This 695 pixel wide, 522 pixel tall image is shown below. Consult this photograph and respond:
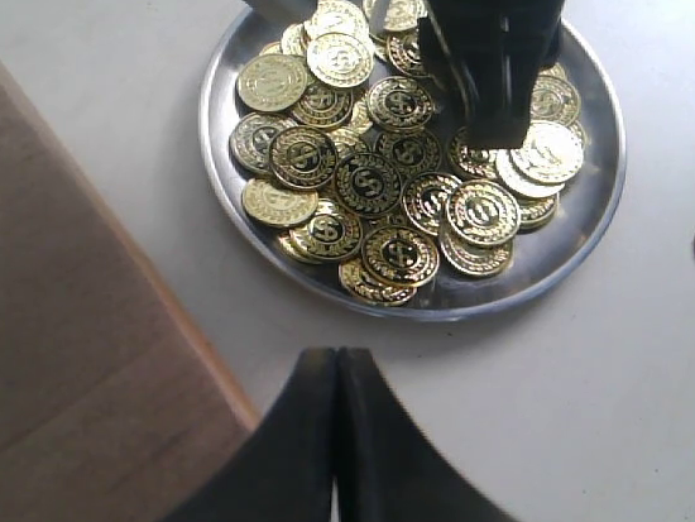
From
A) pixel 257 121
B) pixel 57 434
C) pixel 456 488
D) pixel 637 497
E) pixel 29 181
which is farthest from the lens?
pixel 257 121

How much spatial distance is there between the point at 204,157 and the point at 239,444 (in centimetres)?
16.0

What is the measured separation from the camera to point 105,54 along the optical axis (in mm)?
307

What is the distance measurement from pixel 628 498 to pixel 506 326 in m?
0.08

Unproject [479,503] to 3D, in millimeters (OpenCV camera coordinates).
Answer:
(15, 27, 71)

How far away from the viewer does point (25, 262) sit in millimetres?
158

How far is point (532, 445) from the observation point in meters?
0.25

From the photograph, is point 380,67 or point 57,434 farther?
point 380,67

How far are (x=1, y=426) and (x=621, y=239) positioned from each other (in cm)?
25.5

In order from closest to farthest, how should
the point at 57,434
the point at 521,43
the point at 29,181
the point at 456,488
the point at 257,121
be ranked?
the point at 456,488, the point at 57,434, the point at 29,181, the point at 521,43, the point at 257,121

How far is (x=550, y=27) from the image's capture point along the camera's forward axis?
0.21 m

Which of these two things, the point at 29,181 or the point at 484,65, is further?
the point at 484,65

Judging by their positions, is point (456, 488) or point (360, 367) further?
point (360, 367)

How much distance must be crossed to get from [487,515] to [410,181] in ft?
0.75

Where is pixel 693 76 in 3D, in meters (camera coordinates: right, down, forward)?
(0.180, -0.096, 0.327)

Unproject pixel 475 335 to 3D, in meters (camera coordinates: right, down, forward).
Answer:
(0.054, 0.032, 0.268)

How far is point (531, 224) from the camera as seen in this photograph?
284 millimetres

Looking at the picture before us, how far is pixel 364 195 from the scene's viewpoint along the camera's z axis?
282 mm

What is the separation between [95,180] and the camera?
282 mm

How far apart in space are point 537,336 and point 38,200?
200 mm

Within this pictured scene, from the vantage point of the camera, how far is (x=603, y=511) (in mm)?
247

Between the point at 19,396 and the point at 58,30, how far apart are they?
9.10 inches

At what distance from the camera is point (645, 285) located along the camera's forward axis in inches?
11.11
